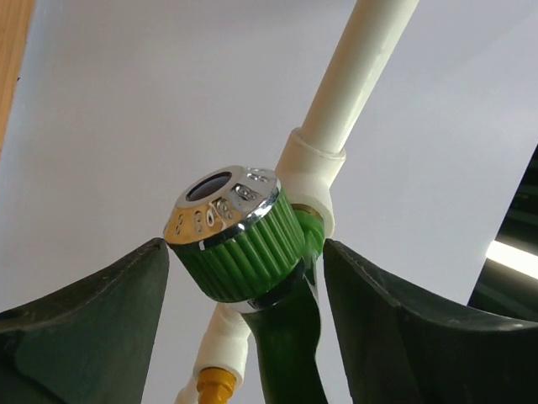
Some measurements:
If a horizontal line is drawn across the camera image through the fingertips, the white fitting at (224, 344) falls below it.
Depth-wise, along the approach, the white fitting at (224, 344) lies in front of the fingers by 0.8 cm.
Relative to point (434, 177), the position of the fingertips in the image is lower.
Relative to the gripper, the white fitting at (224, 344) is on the left.
